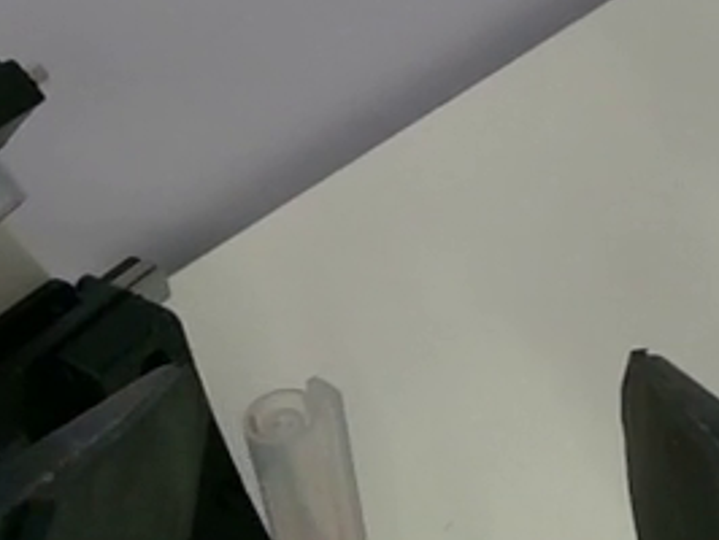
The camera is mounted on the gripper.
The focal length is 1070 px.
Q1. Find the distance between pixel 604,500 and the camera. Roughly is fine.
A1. 50 cm

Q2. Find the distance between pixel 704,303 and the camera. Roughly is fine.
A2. 53 cm

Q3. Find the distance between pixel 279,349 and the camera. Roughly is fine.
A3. 64 cm

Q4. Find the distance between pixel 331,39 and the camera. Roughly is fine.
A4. 66 cm

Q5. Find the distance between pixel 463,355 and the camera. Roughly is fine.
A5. 58 cm

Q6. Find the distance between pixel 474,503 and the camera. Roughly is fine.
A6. 53 cm

